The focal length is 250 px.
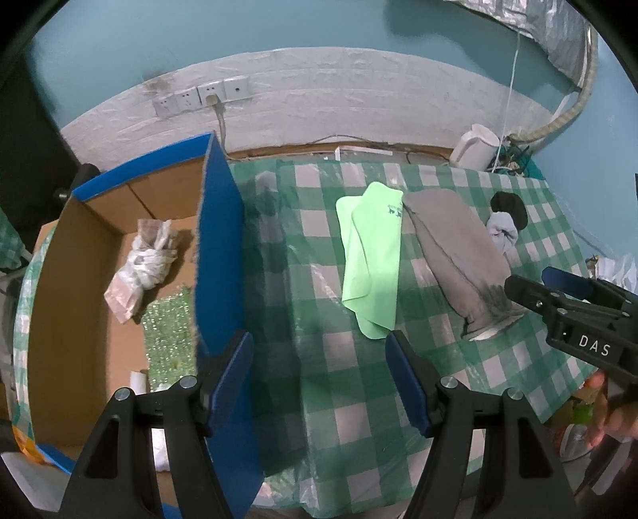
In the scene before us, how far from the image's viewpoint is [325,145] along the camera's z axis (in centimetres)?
84.0

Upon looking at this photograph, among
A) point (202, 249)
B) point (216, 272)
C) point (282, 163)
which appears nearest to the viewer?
point (202, 249)

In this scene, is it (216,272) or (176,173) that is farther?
(176,173)

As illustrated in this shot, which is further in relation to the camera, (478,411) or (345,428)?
(345,428)

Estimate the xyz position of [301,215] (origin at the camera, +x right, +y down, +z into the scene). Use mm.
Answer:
(-18, -60, 270)

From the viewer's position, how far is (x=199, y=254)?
0.434ft

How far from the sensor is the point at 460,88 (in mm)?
574

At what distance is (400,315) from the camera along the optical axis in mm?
244

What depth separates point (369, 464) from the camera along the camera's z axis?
0.555 ft

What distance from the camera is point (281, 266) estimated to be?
0.24 m

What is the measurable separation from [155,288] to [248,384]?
0.16 m

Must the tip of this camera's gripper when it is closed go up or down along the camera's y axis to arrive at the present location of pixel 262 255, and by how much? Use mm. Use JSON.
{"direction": "up", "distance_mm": 49}

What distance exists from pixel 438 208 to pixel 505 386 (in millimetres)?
238

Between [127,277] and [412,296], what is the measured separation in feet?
1.03

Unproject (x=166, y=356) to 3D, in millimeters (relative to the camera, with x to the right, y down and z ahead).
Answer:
(-150, 86, 198)

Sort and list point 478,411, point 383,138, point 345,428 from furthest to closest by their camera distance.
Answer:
point 383,138 > point 345,428 > point 478,411

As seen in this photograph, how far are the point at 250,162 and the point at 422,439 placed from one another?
15.30 inches

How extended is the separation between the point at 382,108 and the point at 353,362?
82.5 cm

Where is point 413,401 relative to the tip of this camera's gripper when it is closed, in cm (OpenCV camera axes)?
(3.4, 1.2, -5.8)

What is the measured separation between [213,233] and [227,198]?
6.6cm

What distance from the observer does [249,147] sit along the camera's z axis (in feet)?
2.65

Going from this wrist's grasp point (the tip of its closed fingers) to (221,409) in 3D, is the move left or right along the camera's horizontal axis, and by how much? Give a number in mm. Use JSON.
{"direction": "left", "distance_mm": 32}

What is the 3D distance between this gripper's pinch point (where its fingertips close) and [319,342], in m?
0.09

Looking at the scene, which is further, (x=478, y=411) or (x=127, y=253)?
(x=127, y=253)

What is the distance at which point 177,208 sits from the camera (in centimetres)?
26.3

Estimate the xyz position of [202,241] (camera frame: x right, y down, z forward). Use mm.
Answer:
(-71, -17, 139)

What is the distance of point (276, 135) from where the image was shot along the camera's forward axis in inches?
30.67
